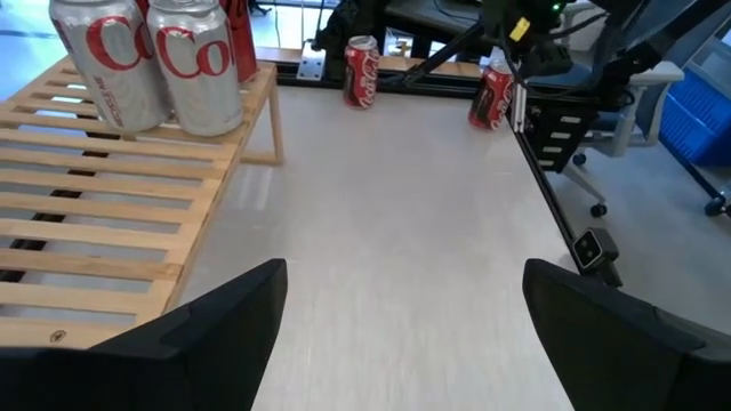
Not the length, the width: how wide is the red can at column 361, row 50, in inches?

2.3 inches

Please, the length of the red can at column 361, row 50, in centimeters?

12.9 centimeters

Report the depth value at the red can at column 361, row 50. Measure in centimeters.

65.3 centimeters

